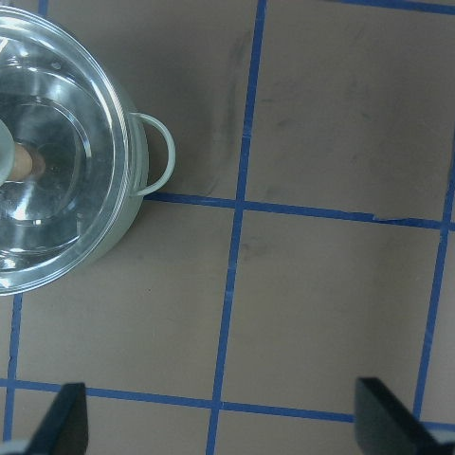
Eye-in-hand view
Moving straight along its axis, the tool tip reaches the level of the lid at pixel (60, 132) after 30.9 centimeters.
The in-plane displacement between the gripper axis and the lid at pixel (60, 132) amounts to 14.2 centimeters left and 12.9 centimeters up.
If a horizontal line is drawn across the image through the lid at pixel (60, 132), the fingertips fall below it.
